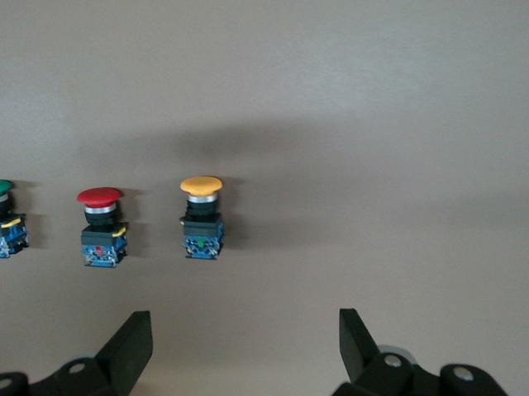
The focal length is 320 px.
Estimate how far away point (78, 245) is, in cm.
35.4
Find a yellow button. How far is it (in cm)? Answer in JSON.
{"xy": [202, 186], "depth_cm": 29.7}
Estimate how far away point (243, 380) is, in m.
0.389
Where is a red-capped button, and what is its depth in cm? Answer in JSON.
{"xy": [102, 197], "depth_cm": 31.0}
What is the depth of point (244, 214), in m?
0.330
